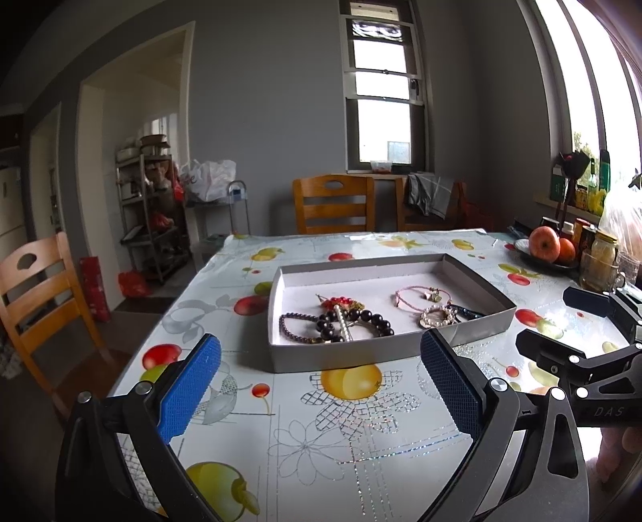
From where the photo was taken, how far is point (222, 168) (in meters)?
1.060

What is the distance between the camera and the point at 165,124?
7.416 feet

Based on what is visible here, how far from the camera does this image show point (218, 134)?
3.863 feet

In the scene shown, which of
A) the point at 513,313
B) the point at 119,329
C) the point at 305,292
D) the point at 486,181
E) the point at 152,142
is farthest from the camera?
the point at 152,142

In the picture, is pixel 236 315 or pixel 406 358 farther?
pixel 236 315

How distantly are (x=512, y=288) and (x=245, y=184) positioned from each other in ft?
4.321

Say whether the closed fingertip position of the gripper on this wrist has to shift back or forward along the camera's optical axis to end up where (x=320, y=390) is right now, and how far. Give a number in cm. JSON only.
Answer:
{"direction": "forward", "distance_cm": 7.1}

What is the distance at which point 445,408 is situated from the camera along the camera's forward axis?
16.7 cm

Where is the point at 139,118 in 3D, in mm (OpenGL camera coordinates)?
(-1973, 1596, -1780)

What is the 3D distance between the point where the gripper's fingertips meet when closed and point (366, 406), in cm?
10.6

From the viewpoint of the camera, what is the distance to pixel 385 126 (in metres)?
1.309

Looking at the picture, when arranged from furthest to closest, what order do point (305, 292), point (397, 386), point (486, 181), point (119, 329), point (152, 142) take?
point (152, 142) → point (119, 329) → point (486, 181) → point (305, 292) → point (397, 386)

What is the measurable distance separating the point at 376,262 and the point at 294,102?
119.0 cm

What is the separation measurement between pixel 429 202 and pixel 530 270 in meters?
0.845

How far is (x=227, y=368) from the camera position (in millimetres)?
225

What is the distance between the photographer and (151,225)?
196.0cm

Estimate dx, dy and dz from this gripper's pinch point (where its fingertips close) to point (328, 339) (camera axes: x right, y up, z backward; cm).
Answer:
(0.8, -4.3, -12.0)

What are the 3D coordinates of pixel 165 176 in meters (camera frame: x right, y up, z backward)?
(-1.734, 0.986, -2.229)

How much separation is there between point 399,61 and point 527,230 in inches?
52.12

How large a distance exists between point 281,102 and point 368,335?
4.378 ft

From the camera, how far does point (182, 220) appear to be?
2532mm

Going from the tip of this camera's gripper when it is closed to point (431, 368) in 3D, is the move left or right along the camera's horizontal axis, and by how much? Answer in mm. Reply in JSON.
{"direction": "right", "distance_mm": 49}

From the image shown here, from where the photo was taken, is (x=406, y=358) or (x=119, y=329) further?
(x=119, y=329)

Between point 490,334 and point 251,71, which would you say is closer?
point 490,334

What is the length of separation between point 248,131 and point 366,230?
0.849m

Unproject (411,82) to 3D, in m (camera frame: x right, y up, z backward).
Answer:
(0.565, 1.140, -1.158)

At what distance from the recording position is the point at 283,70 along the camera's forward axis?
3.480ft
